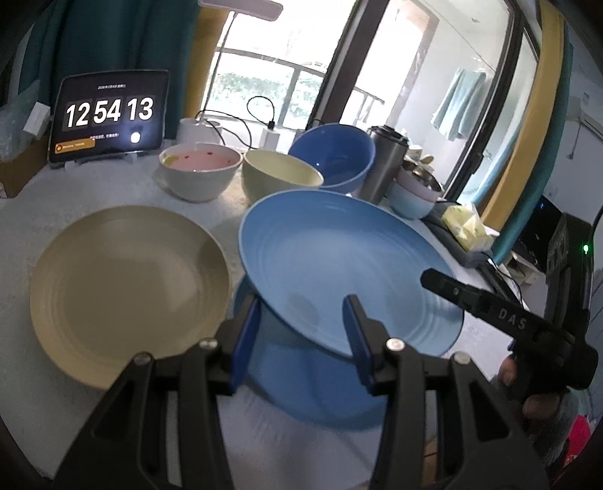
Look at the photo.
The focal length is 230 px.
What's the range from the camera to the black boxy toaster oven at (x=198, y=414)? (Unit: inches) Black boxy toaster oven not visible.
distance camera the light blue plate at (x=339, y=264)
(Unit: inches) Around 7.9in.
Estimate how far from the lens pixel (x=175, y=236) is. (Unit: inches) Around 8.4in.
